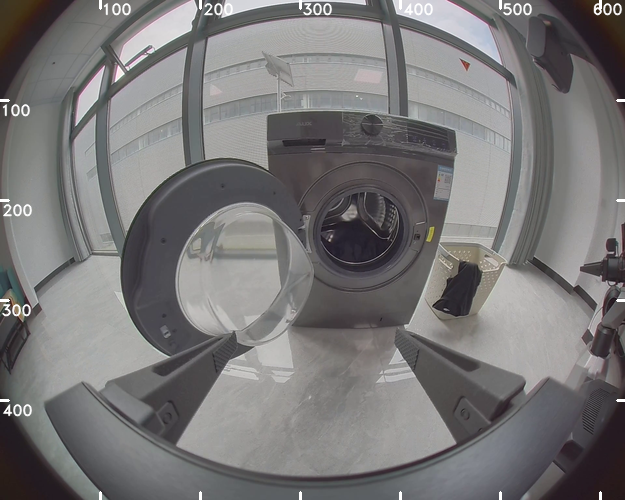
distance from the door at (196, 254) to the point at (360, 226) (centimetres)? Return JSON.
{"value_cm": 69.7}

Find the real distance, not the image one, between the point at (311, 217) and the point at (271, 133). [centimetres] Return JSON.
{"value_cm": 27.5}

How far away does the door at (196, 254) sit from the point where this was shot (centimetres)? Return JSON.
{"value_cm": 24.1}

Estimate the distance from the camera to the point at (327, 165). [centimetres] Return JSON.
{"value_cm": 44.7}

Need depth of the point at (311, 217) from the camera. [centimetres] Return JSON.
{"value_cm": 52.5}

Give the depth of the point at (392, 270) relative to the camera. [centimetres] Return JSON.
{"value_cm": 58.6}

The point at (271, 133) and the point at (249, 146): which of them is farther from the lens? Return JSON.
{"value": "point at (249, 146)"}

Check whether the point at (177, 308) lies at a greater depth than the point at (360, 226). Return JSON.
{"value": false}

